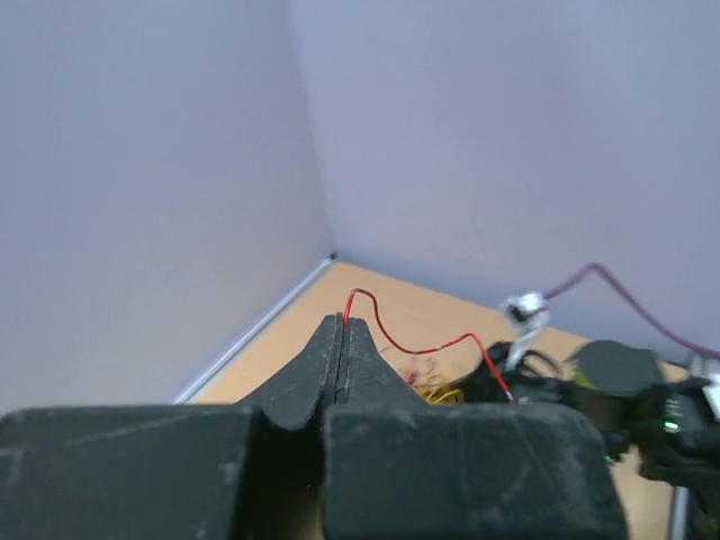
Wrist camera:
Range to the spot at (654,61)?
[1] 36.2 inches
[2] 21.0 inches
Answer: 2
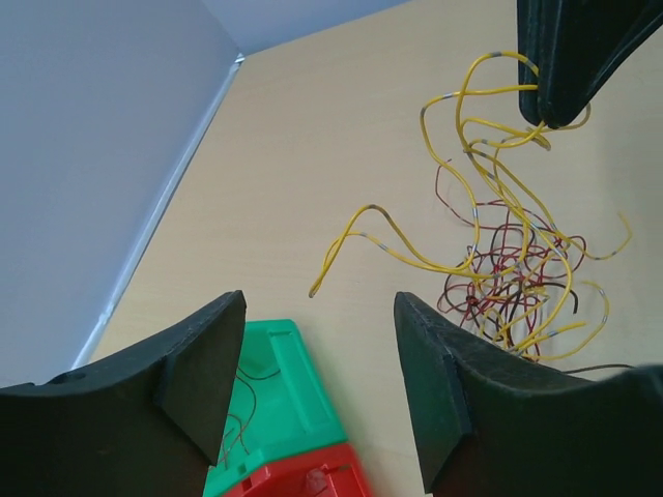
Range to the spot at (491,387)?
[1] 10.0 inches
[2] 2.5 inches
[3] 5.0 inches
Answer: 2
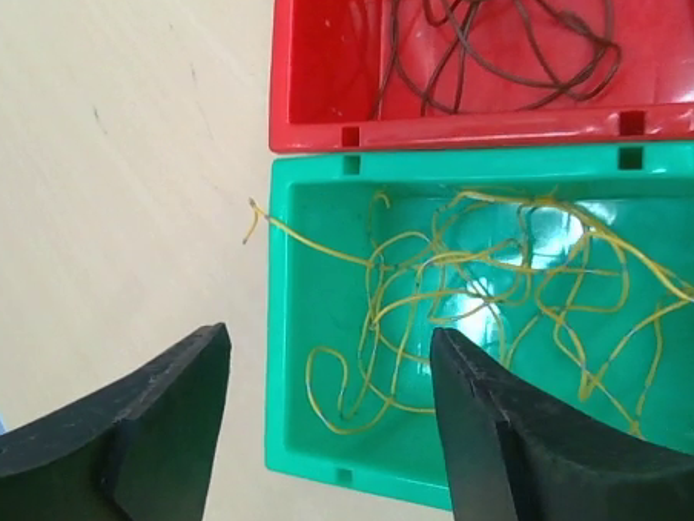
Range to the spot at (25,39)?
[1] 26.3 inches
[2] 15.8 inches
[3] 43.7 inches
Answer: 2
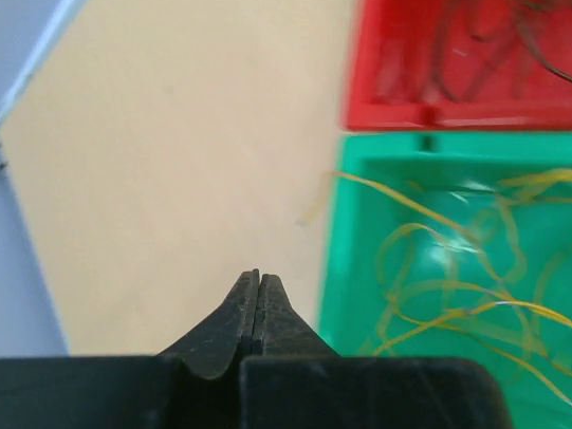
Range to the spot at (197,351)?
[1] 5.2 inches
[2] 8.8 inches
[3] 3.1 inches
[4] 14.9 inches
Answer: 3
